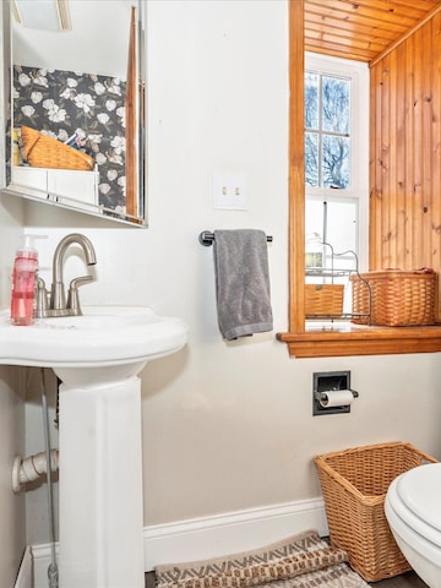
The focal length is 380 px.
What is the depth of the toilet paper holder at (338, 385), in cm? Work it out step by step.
Opposite edges: (312, 393), (358, 393)
Physical size ~ 18.2 cm
Size in the image = 358 - 312 = 46 px
Distance = focal length * physical size / size in the image = 380 * 18.2 / 46 = 150.3 cm
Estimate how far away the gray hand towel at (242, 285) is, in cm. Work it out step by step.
Opposite edges: (239, 228), (246, 336)
Physical size ~ 38.3 cm
Size in the image = sqrt((246 - 239)**2 + (336 - 228)**2) = 108 px
Distance = focal length * physical size / size in the image = 380 * 38.3 / 108 = 134.8 cm
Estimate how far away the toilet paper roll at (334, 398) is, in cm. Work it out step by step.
Opposite edges: (318, 400), (355, 397)
Physical size ~ 14.3 cm
Size in the image = sqrt((355 - 318)**2 + (400 - 397)**2) = 37 px
Distance = focal length * physical size / size in the image = 380 * 14.3 / 37 = 146.9 cm
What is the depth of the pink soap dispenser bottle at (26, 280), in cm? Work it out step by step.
Opposite edges: (28, 236), (22, 325)
Physical size ~ 20.2 cm
Size in the image = sqrt((28 - 22)**2 + (325 - 236)**2) = 89 px
Distance = focal length * physical size / size in the image = 380 * 20.2 / 89 = 86.2 cm
